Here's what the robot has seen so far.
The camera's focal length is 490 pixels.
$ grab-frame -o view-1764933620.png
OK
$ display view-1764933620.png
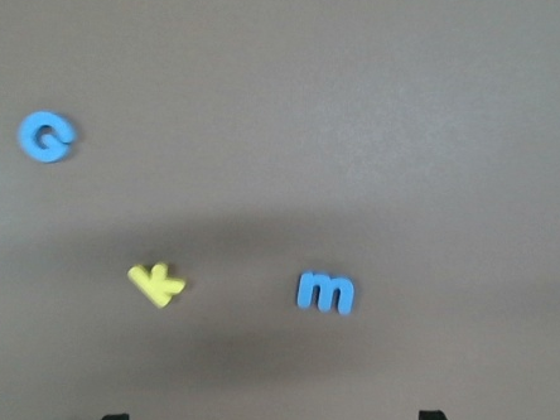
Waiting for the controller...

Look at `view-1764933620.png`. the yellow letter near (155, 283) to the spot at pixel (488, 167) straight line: 233 mm
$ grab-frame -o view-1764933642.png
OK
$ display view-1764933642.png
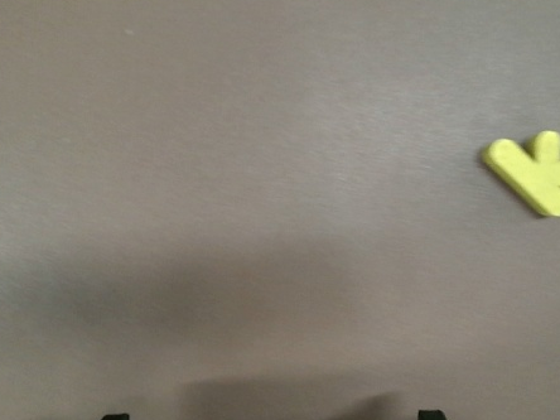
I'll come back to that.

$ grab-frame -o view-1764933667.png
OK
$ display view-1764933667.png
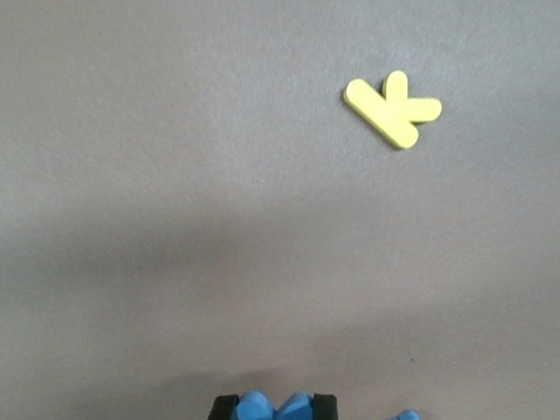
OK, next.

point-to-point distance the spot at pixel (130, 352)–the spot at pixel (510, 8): 201 mm
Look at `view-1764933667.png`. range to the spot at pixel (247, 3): 186 mm
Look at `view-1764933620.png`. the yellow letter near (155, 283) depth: 326 mm
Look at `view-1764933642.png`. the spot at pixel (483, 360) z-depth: 162 mm
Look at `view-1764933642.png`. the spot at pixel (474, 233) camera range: 163 mm
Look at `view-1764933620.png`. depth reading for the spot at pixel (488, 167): 316 mm
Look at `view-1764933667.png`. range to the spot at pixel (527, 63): 190 mm
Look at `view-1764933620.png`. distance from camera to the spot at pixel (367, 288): 326 mm
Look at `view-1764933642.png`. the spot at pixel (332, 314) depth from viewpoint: 164 mm
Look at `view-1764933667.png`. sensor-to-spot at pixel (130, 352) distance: 195 mm
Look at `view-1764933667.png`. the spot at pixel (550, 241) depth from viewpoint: 196 mm
